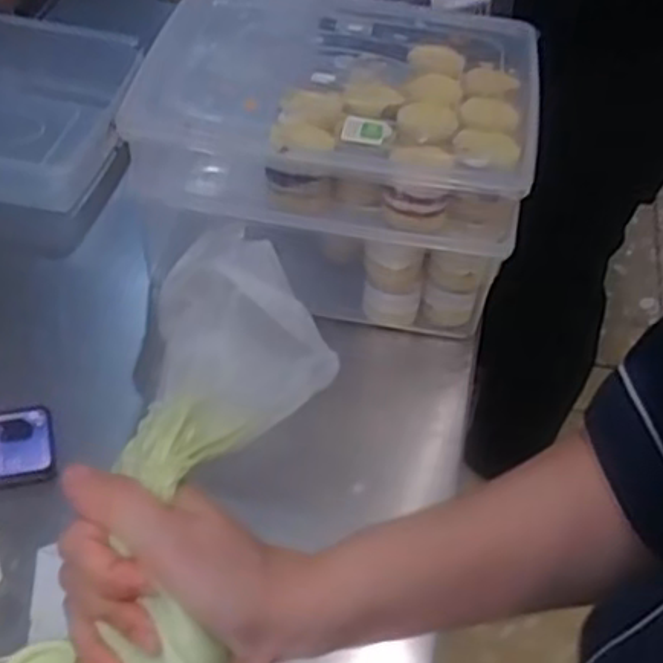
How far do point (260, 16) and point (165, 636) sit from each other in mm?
729

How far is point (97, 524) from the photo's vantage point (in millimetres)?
326

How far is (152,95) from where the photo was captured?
30.90 inches

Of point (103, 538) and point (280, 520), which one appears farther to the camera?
point (280, 520)

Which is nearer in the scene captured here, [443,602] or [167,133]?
[443,602]

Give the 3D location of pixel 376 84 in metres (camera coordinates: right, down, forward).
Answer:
(0.040, -0.223, 0.815)

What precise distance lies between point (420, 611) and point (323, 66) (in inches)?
23.66

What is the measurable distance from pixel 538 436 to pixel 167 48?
1.139m

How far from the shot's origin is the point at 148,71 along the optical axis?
809 mm

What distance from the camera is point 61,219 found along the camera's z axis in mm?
935

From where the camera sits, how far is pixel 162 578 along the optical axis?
31.7 cm

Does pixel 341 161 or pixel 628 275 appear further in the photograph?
pixel 628 275

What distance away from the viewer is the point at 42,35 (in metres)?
1.100

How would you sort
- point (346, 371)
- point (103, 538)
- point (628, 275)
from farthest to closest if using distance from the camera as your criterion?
point (628, 275) → point (346, 371) → point (103, 538)

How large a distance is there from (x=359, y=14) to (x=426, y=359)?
35.5 centimetres

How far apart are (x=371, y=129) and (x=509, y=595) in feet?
1.602

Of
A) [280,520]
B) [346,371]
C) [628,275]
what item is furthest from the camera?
[628,275]

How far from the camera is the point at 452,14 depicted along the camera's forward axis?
3.036 feet

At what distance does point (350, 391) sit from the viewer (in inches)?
31.49

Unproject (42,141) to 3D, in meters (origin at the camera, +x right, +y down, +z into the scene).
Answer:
(-0.350, -0.229, 1.059)

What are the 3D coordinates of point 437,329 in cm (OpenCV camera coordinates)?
(10.3, -0.1, 87.2)

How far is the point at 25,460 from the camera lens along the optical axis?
72.3cm

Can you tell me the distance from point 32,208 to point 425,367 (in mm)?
457
